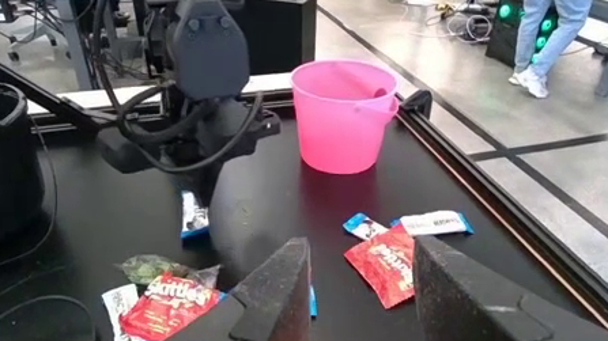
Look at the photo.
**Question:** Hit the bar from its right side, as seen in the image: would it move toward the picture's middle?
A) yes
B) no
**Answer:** B) no

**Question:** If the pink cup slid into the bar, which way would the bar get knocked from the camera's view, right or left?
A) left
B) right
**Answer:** A) left

